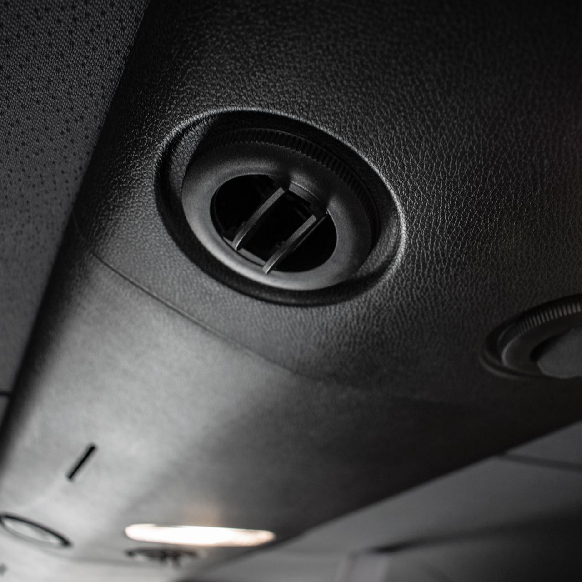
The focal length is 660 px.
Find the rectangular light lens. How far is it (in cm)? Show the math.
Location: (197, 536)
Edge pixels: (125, 530), (273, 538)
Span in pixels = √((273 - 125)² + (538 - 530)²) = 148 px
True span ≈ 12.3 cm
Depth = focal length × true span / span in pixels = 660 × 12.3 / 148 = 54.9 cm
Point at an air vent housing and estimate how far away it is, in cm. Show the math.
Location: (279, 208)
Edge pixels: (190, 167), (369, 250)
Span in pixels = √((369 - 190)² + (250 - 167)²) = 197 px
True span ≈ 6.1 cm
Depth = focal length × true span / span in pixels = 660 × 6.1 / 197 = 20.4 cm
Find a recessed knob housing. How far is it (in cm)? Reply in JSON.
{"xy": [579, 336], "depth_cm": 22.9}
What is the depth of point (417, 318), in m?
0.237
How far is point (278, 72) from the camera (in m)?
0.167
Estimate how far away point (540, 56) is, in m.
0.154
